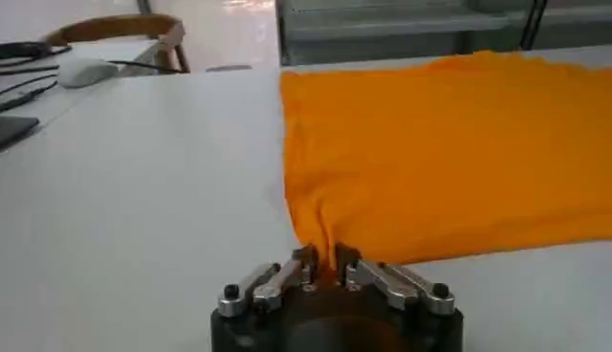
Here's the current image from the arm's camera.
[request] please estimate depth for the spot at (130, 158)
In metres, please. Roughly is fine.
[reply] The camera is 0.32 m from the spot at (130, 158).
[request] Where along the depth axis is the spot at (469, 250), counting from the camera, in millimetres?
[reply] Depth: 217 mm.
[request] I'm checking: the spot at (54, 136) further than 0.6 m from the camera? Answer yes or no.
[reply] No.
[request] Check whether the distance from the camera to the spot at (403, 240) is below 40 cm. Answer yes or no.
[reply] Yes.
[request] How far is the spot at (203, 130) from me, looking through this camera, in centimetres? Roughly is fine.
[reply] Its depth is about 36 cm.
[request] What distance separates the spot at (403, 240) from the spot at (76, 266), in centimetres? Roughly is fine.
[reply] 23 cm
